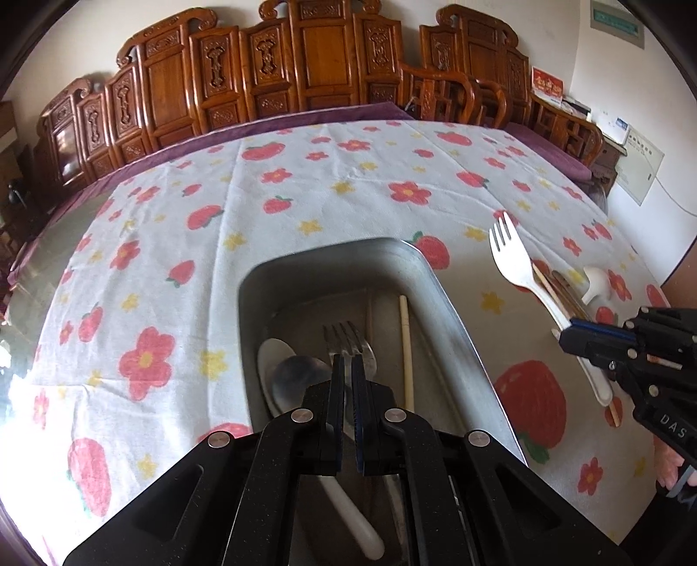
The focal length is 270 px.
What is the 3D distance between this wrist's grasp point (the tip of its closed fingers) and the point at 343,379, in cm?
2.8

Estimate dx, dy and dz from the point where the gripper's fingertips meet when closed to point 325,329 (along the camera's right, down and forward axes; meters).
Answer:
(-0.017, -0.010, 0.067)

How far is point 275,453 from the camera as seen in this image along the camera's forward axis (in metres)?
0.062

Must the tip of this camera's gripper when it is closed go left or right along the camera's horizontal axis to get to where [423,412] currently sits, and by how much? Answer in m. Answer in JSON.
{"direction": "right", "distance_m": 0.050}

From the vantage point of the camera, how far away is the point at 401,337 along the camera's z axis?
0.642 ft

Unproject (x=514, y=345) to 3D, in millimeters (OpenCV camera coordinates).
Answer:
(138, 41, 188)

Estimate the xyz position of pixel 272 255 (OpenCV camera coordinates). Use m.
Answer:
(-0.073, -0.039, 0.250)

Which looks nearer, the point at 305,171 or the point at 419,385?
the point at 419,385

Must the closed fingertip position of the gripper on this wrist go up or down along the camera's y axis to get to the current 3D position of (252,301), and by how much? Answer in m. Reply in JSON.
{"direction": "up", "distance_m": 0.031}

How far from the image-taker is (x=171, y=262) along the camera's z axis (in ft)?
0.818

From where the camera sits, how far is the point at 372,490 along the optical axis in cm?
12.9

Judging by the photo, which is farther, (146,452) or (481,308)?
(481,308)

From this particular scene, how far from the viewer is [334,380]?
101mm

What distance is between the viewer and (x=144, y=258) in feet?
0.841

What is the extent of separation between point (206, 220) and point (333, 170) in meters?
0.186

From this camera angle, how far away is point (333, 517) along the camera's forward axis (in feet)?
0.394

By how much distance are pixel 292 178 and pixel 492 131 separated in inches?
22.15

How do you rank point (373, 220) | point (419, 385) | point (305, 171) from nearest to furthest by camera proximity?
1. point (419, 385)
2. point (373, 220)
3. point (305, 171)

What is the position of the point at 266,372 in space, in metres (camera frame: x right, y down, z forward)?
(-0.049, 0.046, 0.152)

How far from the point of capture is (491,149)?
1.439 ft

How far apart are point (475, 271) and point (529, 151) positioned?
51.6 cm

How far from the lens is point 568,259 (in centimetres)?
25.0

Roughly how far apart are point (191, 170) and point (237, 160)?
0.099 meters

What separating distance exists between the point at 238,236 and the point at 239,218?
3.4cm

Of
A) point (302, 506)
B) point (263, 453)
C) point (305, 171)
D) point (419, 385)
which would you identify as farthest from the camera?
point (305, 171)

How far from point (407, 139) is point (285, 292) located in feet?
1.337
